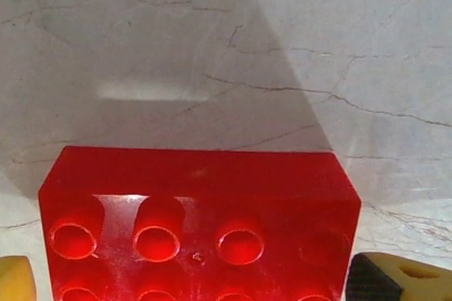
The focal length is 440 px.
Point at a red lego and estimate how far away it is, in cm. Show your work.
Position in the image: (161, 234)
Edges: (45, 232), (352, 239)
Size in the image = √((352 − 45)² + (239 − 232)²) = 307 px
Real size ≈ 6.1 cm
Distance from the camera = focal length × real size ÷ size in the image = 440 × 6.1 ÷ 307 = 8.7 cm
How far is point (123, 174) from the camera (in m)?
0.091
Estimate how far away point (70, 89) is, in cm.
9.6
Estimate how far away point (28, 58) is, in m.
0.094
